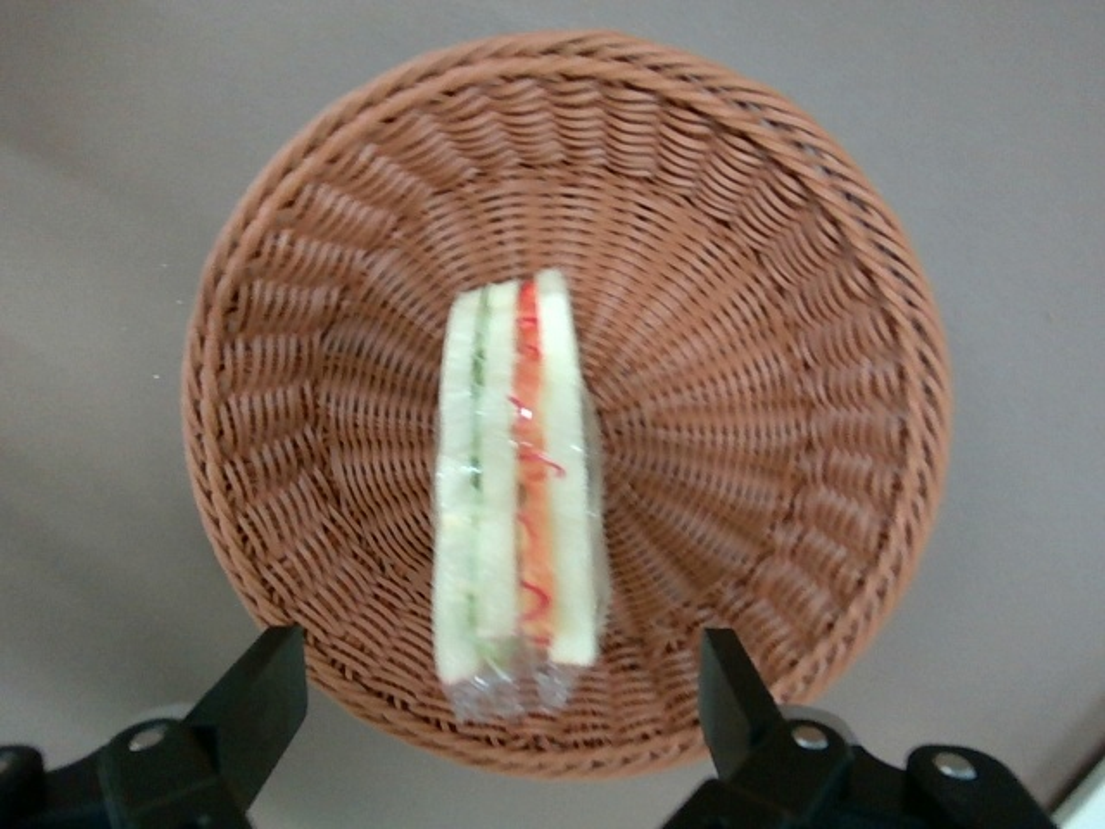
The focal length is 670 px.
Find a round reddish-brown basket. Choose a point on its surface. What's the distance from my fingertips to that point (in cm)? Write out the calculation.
Where the fingertips would meet: at (507, 638), depth ≈ 16.3 cm
Round reddish-brown basket: at (762, 341), depth ≈ 28.0 cm
Ahead = object depth - fingertip depth = 28.0 - 16.3 = 11.7 cm
Right of the fingertips ≈ 9.8 cm
Down from the fingertips ≈ -8.7 cm
Straight-line distance = sqrt(ahead^2 + right^2 + down^2) = sqrt(11.7^2 + 9.8^2 + (-8.7)^2) = 17.6 cm
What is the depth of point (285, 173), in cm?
24.1
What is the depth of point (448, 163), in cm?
26.5
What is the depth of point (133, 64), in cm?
28.6
